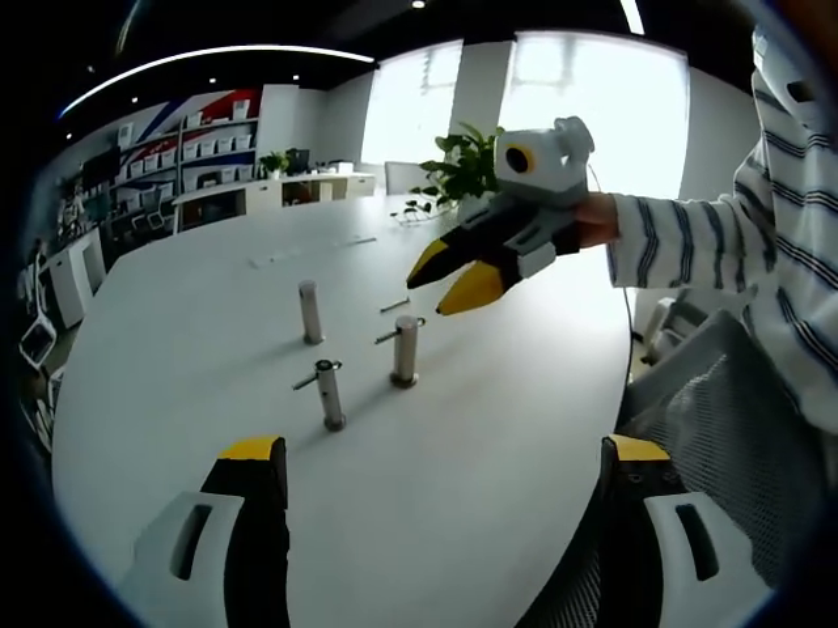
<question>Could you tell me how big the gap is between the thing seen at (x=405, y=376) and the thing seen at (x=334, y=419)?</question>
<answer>0.060 metres</answer>
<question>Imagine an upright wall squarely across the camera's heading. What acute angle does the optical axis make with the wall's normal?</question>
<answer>31°</answer>
